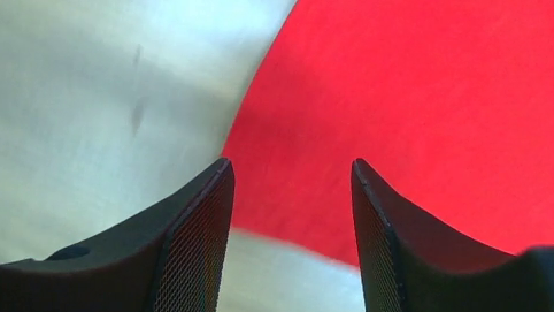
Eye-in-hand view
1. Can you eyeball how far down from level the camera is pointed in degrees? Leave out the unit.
77
